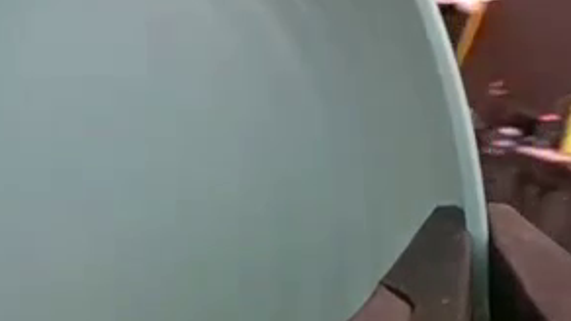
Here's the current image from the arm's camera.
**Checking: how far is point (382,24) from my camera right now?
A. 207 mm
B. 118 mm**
B

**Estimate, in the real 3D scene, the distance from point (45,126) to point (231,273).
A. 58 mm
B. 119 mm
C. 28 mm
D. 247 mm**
A

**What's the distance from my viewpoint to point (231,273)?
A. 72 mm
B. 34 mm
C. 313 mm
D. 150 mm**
D

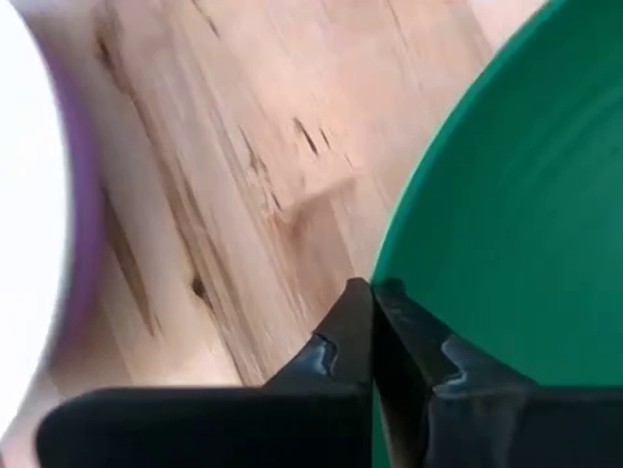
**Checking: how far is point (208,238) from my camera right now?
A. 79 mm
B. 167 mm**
B

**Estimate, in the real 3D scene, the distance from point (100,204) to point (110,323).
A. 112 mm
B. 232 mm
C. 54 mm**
C

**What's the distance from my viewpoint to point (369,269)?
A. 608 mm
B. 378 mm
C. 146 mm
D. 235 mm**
C

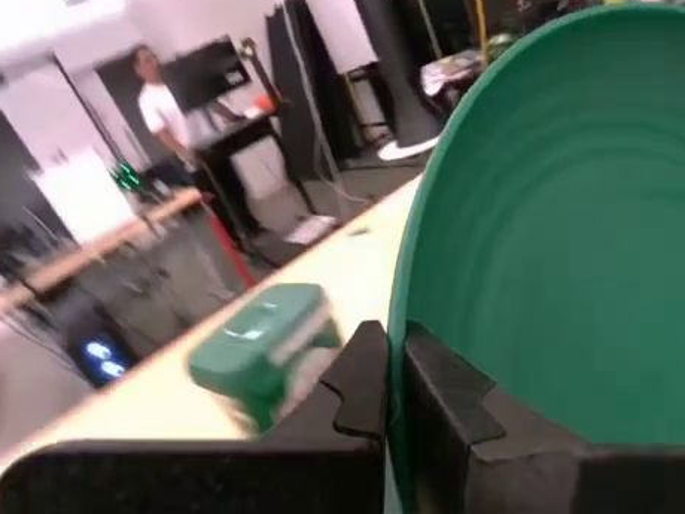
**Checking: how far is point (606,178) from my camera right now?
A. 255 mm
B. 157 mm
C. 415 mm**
B

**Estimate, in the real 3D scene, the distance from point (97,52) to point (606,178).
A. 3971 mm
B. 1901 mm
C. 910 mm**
A

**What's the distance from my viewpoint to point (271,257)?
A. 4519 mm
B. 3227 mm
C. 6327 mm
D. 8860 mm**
B

